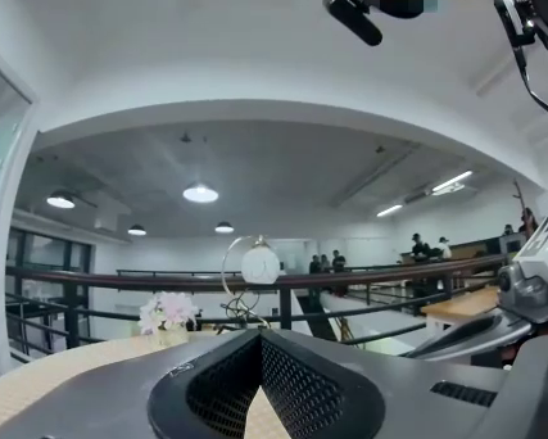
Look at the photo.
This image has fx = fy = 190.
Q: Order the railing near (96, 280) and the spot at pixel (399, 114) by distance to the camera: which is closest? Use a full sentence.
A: Checking the railing near (96, 280) against the spot at pixel (399, 114), the one with less depth is the railing near (96, 280).
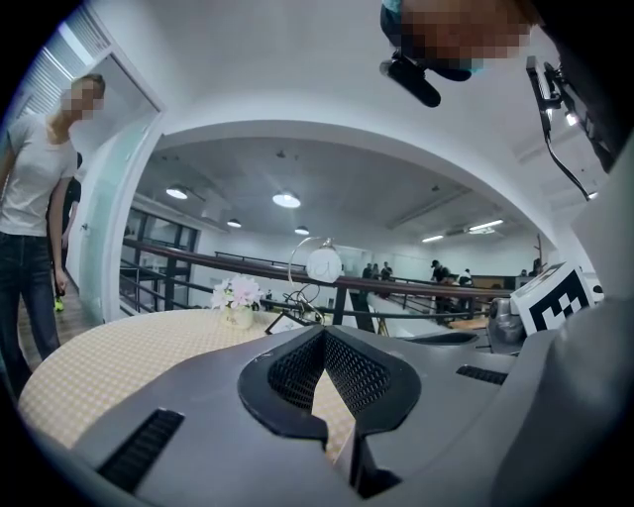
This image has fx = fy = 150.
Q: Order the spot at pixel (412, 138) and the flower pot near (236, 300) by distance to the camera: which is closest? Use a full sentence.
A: Checking the spot at pixel (412, 138) against the flower pot near (236, 300), the one with less depth is the flower pot near (236, 300).
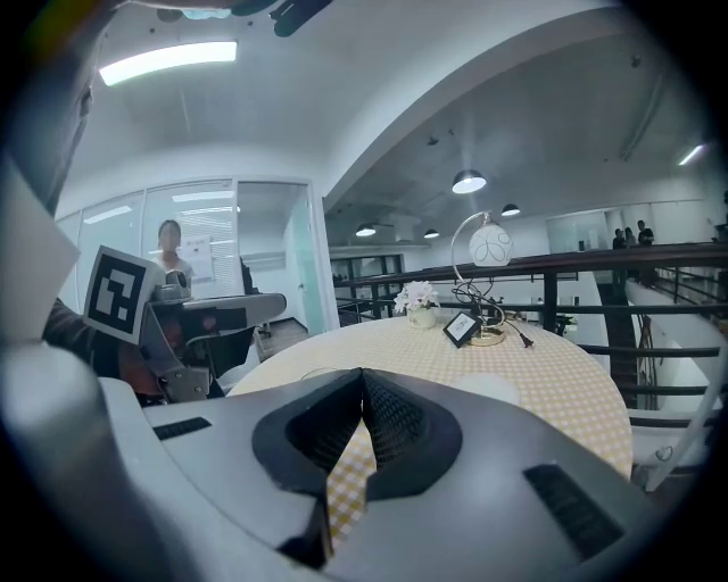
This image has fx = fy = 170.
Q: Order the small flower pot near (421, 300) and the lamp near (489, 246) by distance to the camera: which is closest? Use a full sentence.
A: Checking the small flower pot near (421, 300) against the lamp near (489, 246), the one with less depth is the lamp.
